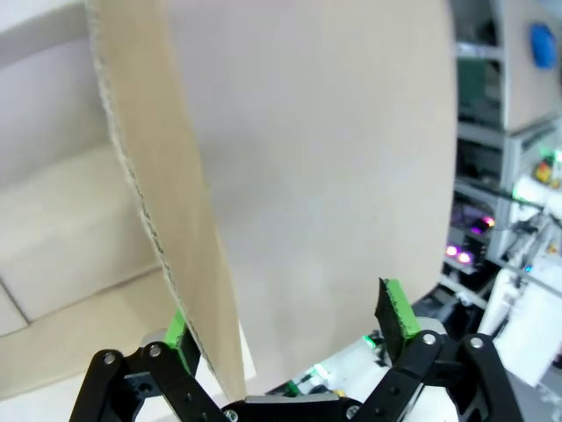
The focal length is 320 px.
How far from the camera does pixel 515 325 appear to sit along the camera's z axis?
123.3 centimetres

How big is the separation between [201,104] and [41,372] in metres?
0.29

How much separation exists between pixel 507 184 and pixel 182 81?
49.41 inches

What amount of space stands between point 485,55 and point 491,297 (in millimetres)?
1053

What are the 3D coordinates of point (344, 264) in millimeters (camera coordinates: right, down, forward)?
(93, 68, 465)

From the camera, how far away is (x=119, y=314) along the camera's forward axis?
262mm

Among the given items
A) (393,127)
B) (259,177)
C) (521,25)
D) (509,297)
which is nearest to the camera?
(259,177)

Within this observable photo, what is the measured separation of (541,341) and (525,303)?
22.0 centimetres

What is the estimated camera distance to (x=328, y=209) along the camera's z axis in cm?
41.0

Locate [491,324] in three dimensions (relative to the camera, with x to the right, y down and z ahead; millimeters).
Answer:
(1047, 534, 1298)

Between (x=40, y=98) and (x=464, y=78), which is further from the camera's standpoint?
(x=464, y=78)

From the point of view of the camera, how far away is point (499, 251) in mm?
1187

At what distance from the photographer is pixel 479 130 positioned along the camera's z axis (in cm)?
109.8

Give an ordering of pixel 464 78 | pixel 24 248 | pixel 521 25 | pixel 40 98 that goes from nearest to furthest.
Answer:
pixel 40 98 < pixel 24 248 < pixel 521 25 < pixel 464 78

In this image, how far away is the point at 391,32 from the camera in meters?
0.36

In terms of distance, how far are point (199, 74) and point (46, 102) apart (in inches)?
5.68

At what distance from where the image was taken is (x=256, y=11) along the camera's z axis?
10.78 inches

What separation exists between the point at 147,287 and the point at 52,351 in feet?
0.39

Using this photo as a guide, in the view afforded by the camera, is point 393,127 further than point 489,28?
No

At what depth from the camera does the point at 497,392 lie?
0.223 feet

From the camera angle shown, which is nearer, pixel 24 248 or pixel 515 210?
pixel 24 248

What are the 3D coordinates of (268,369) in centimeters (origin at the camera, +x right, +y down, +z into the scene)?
(-2.2, 24.5, 47.8)

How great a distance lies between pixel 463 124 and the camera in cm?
115.0
